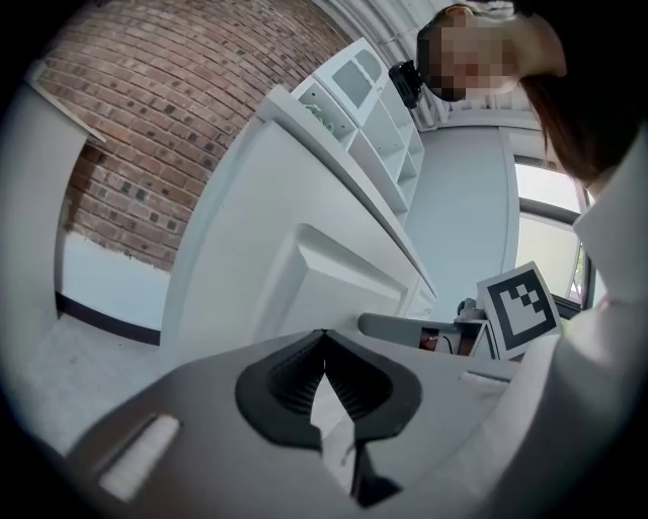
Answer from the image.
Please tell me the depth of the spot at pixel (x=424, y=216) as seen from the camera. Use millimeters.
~1224mm
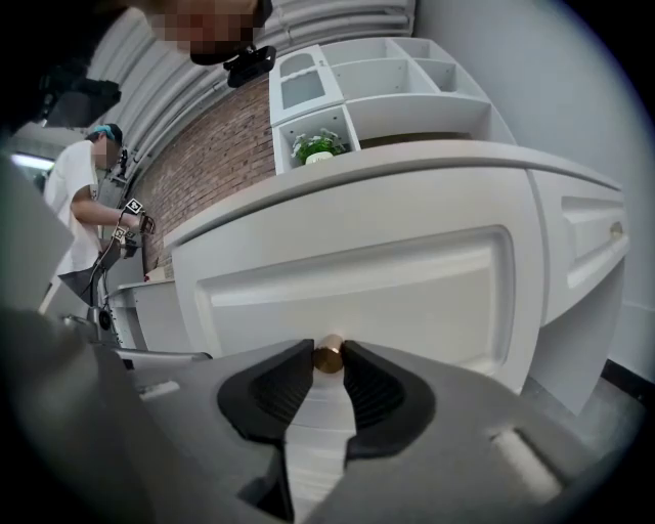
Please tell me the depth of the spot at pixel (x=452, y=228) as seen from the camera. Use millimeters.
~93mm
